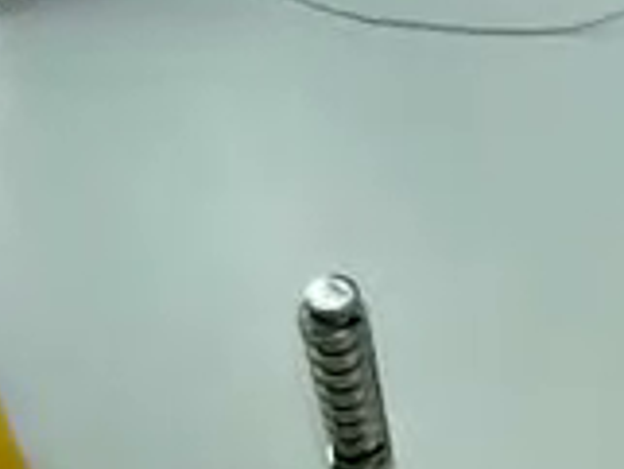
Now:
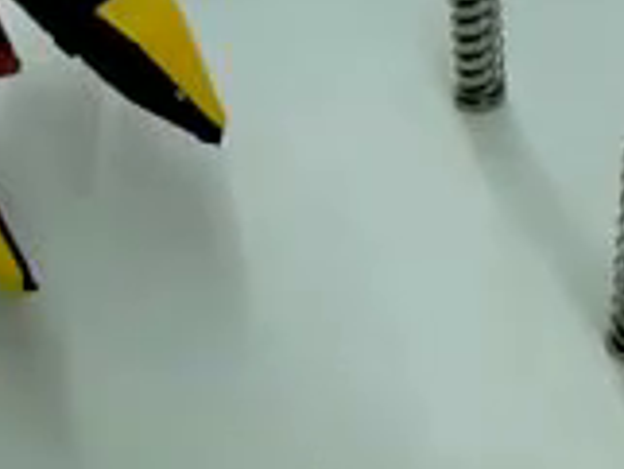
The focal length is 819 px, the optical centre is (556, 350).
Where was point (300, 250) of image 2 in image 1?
out of view
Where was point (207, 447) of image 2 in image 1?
out of view
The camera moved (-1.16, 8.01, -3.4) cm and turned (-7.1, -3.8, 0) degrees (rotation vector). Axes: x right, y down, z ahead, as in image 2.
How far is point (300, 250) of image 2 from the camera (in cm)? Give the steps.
Match in image 1: out of view, so can't triangulate
Estimated depth ≈ 20.4 cm
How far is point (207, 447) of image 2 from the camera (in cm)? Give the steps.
Match in image 1: out of view, so can't triangulate
Estimated depth ≈ 16.8 cm
